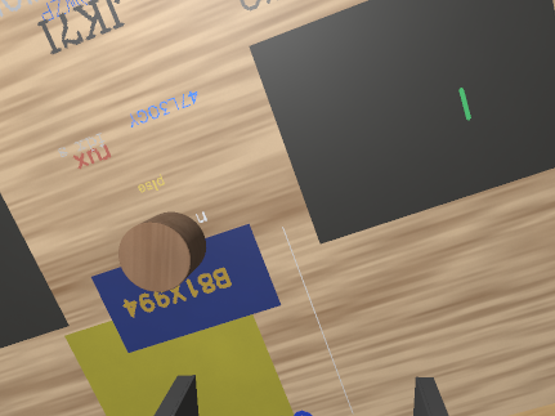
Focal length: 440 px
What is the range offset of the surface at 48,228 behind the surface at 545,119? Along the viewing axis, the surface at 48,228 lies beyond the surface at 545,119 by 0.049 meters.
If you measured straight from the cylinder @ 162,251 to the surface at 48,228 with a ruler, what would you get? The real-world distance between the cylinder @ 162,251 and the surface at 48,228 is approximately 0.080 meters.
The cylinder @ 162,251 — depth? The cylinder @ 162,251 sits 0.225 meters from the camera.
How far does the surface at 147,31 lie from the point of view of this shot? In camera coordinates, the surface at 147,31 has a depth of 0.234 meters.
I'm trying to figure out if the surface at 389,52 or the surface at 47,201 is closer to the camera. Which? Comparing the surface at 389,52 with the surface at 47,201, the nearer to the camera is the surface at 389,52.
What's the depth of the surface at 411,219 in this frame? The surface at 411,219 lies at roughly 0.232 meters from the camera.
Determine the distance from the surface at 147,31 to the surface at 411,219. Measured in 3D, the distance from the surface at 147,31 to the surface at 411,219 is 0.165 meters.
